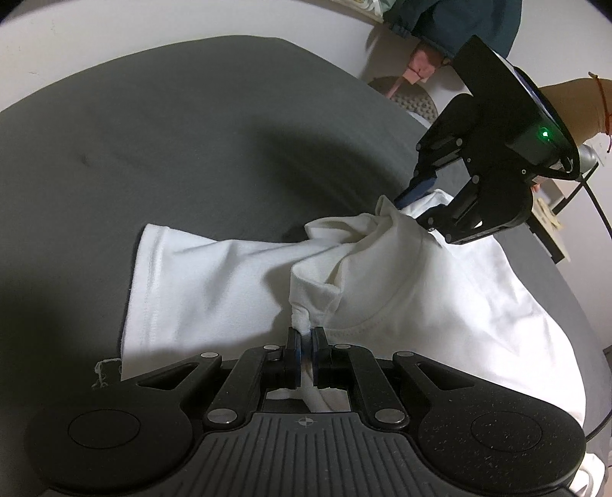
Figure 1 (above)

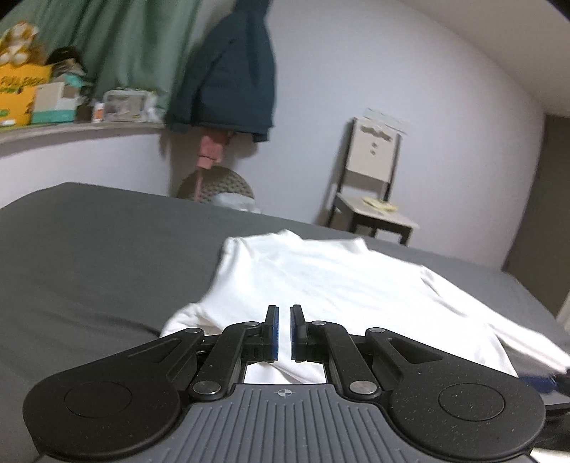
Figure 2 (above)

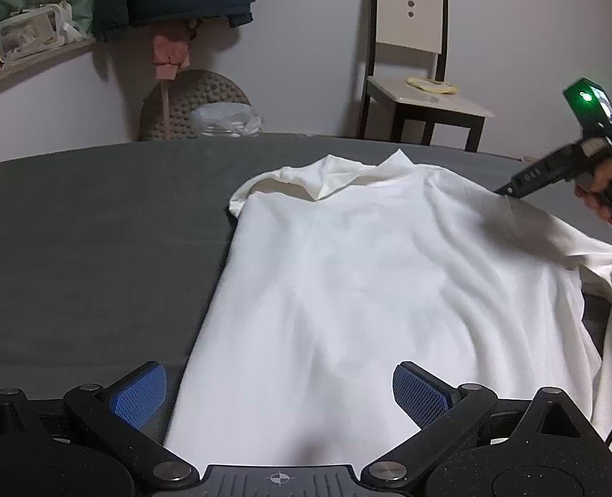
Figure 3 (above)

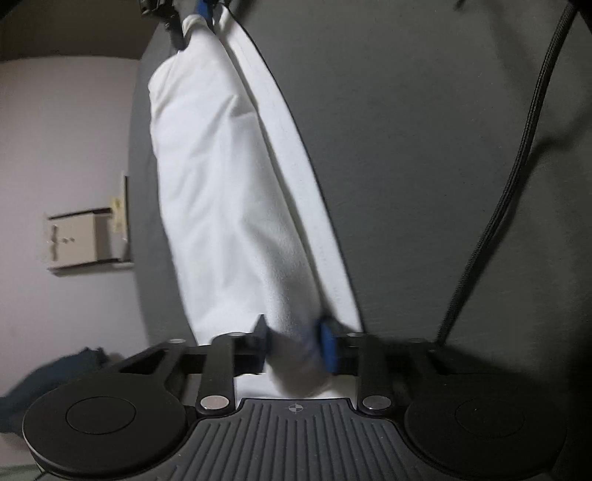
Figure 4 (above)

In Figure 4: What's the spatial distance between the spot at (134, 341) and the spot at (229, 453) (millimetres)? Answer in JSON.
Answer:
{"result_mm": 1710}
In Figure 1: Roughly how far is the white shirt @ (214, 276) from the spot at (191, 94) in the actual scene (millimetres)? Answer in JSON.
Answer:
{"result_mm": 205}
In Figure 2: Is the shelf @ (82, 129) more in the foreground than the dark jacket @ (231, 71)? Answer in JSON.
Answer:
{"result": true}
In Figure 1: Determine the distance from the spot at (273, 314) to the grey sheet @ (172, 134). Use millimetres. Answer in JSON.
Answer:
{"result_mm": 166}
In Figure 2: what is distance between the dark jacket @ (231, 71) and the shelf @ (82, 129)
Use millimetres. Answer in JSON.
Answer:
{"result_mm": 763}
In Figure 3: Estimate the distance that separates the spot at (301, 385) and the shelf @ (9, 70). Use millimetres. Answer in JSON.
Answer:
{"result_mm": 862}
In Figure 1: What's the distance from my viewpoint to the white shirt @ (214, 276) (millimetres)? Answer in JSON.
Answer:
{"result_mm": 153}
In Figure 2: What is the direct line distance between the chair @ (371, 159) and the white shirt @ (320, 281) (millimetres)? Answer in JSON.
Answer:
{"result_mm": 1438}
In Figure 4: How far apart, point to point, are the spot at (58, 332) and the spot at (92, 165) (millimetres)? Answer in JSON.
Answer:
{"result_mm": 1095}
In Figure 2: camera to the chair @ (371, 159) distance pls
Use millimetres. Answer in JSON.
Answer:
{"result_mm": 1557}
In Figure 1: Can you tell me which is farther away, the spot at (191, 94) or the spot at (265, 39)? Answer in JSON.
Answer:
{"result": "spot at (265, 39)"}
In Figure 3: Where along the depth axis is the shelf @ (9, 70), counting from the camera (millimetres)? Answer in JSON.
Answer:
{"result_mm": 543}
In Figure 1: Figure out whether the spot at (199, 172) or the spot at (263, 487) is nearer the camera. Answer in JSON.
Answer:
{"result": "spot at (263, 487)"}
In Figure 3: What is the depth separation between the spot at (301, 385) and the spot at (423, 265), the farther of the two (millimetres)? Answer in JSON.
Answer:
{"result_mm": 109}
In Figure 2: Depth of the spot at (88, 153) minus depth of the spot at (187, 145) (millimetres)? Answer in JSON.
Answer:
{"result_mm": -734}
